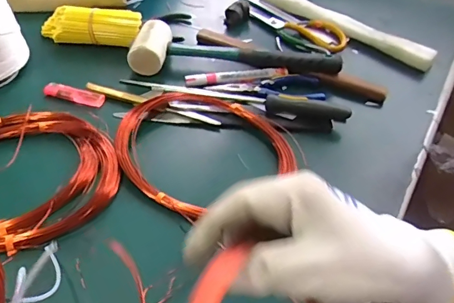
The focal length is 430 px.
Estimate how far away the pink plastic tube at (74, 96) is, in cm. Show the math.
Edges: (44, 87), (104, 102)
True span ≈ 8.1 cm
Span in pixels = √((104 - 44)² + (102 - 87)²) = 62 px
Depth = focal length × true span / span in pixels = 430 × 8.1 / 62 = 56.2 cm
